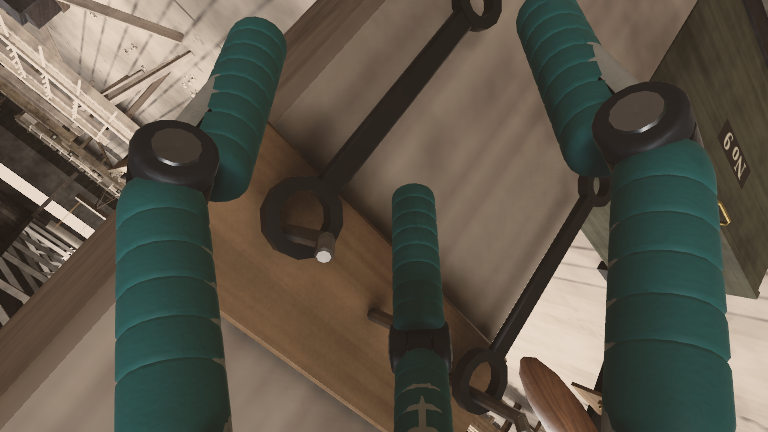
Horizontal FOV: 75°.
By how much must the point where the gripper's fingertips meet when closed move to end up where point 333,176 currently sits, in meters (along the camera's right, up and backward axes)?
(-0.030, -0.005, -0.121)

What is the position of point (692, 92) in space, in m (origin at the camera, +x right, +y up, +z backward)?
(0.735, 0.294, -1.195)

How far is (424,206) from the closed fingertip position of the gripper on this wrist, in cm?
3.4

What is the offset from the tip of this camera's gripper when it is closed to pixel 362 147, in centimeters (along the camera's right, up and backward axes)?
(-1.6, 1.0, -12.8)

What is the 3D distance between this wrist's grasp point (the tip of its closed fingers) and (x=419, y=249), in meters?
0.037

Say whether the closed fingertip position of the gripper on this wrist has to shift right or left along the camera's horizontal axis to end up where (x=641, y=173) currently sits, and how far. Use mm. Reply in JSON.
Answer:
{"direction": "right", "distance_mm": 31}

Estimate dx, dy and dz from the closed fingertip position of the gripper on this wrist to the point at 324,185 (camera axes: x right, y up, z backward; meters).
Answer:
(-0.035, -0.010, -0.117)

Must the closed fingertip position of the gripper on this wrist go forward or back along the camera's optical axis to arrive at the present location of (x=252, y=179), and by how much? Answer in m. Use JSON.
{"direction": "forward", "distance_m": 0.125}

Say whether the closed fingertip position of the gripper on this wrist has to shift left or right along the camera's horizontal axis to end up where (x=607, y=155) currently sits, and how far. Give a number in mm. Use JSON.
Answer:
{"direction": "right", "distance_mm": 29}

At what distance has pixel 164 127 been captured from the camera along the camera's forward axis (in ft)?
0.273

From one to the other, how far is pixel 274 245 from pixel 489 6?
190 millimetres

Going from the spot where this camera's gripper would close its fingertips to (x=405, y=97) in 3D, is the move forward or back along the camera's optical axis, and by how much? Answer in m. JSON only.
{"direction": "forward", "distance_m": 0.140}

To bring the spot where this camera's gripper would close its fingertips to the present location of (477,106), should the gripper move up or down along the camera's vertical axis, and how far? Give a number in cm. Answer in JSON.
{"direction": "up", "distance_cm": 5.2}

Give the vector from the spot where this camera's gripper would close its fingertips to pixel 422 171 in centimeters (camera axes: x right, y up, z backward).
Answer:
(2.0, 0.5, -20.1)

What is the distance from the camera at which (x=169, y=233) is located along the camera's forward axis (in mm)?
73

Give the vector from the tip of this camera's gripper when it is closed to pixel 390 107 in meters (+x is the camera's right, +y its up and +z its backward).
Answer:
(-0.002, 0.032, -0.136)

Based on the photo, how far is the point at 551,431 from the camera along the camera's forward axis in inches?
86.71

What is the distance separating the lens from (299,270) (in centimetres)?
27.0
